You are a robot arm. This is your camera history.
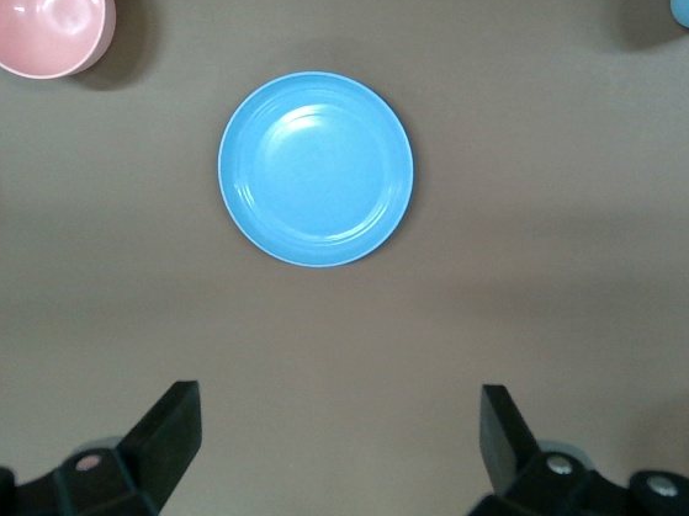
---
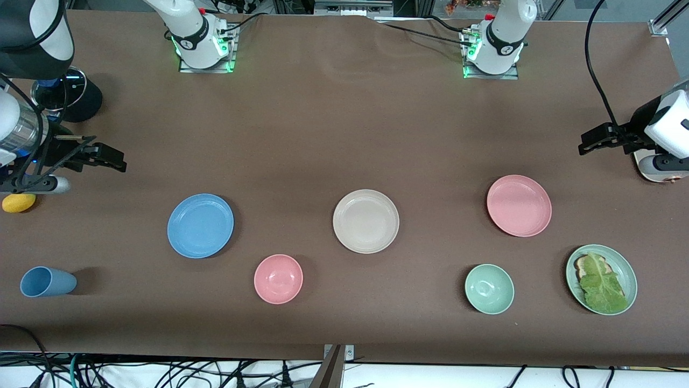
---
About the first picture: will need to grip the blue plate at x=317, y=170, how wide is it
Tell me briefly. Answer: Somewhere near 20.2 centimetres.
